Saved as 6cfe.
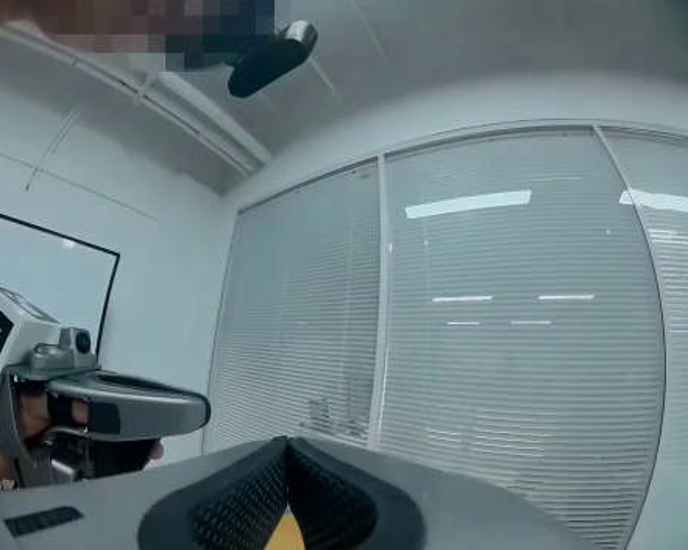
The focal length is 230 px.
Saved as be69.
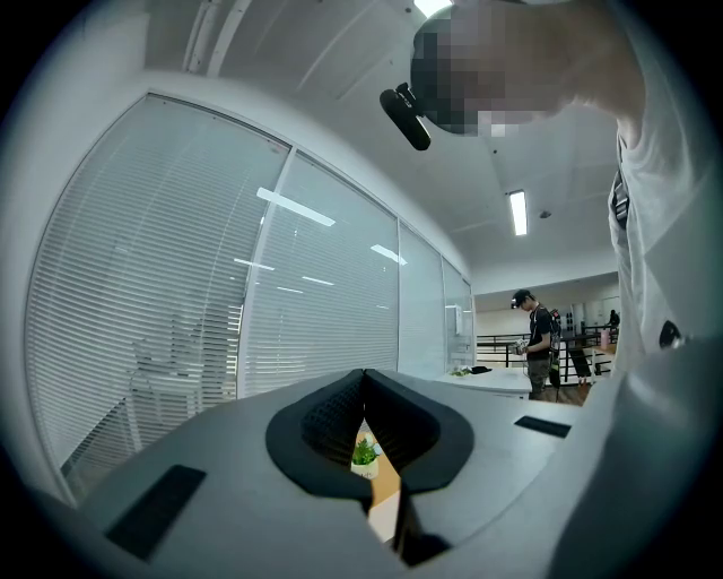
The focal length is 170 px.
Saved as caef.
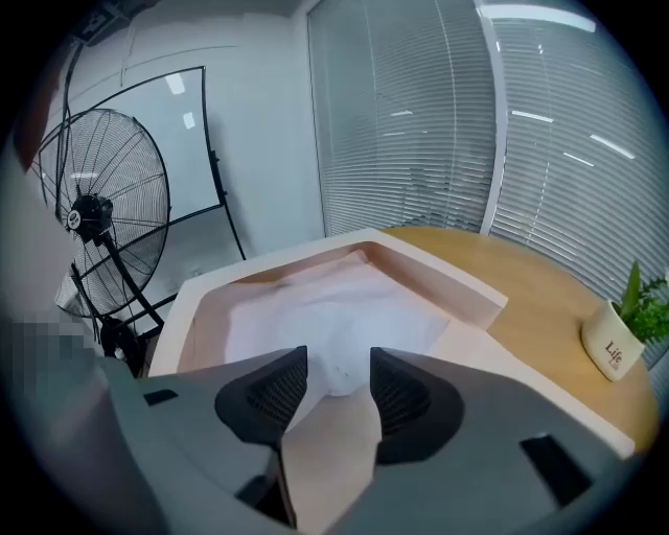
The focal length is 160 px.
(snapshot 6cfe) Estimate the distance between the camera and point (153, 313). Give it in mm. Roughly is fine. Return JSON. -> {"estimate_mm": 1195}
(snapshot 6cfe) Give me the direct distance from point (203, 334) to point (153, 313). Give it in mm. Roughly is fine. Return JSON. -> {"estimate_mm": 373}
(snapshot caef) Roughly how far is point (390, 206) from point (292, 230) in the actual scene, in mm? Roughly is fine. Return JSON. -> {"estimate_mm": 845}
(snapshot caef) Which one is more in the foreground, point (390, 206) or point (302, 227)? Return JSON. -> {"estimate": "point (390, 206)"}
